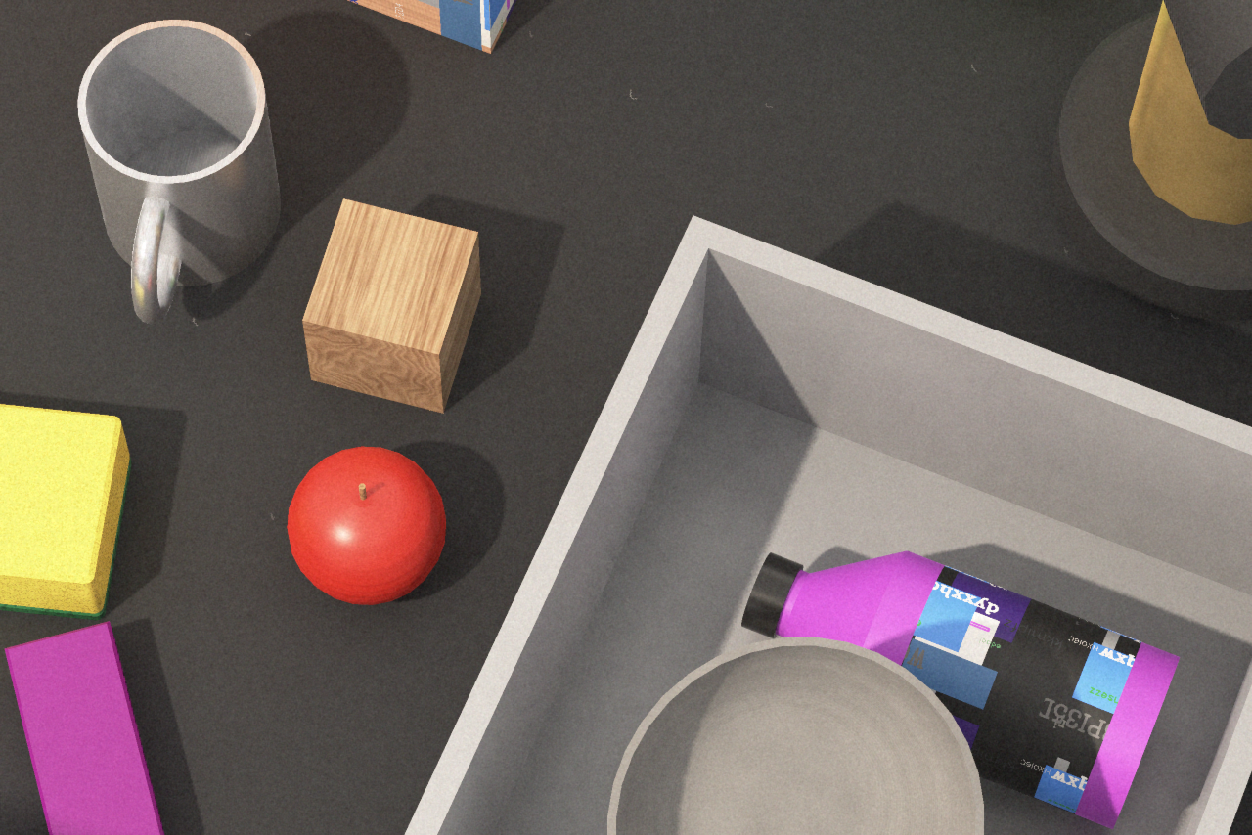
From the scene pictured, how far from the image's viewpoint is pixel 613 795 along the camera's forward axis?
129.1 cm

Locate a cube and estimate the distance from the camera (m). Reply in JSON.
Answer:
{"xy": [392, 305], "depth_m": 1.462}

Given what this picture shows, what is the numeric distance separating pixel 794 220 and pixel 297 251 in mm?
200

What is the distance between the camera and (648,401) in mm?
1401

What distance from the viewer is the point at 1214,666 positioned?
4.793 feet

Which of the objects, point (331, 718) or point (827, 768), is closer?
point (827, 768)

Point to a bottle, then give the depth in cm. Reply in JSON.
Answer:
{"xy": [991, 668], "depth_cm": 138.7}

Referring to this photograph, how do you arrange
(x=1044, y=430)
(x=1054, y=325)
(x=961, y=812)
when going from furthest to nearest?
(x=1054, y=325), (x=1044, y=430), (x=961, y=812)

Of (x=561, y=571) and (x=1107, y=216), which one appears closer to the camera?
(x=561, y=571)

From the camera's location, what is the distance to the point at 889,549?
1479 millimetres

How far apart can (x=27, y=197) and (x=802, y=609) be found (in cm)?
36.8

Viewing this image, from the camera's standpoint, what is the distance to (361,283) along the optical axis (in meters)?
1.47

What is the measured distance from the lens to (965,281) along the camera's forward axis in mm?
1531

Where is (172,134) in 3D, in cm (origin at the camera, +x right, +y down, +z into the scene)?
(-18.4, -11.5, 154.8)

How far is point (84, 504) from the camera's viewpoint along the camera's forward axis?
1441mm

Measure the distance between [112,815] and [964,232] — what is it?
41.6 cm

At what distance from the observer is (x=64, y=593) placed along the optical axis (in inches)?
56.74

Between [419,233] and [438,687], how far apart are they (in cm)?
17.6

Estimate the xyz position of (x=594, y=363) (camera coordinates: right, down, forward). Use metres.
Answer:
(-0.013, -0.022, 1.513)
